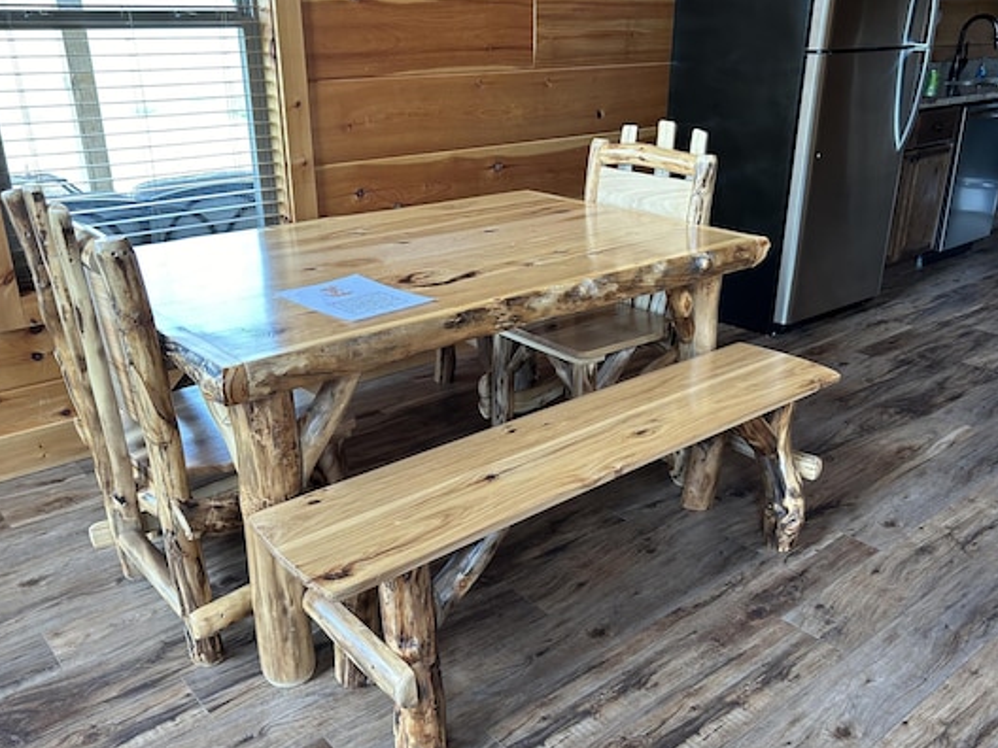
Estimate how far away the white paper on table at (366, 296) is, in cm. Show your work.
Opposite edges: (282, 294), (432, 300)
Actual size ~ 31.8 cm
Size in pixels = sqrt((432 - 282)**2 + (300 - 294)**2) = 150 px
Focal length ~ 880 px
Depth = focal length * actual size / size in pixels = 880 * 31.8 / 150 = 186.6 cm
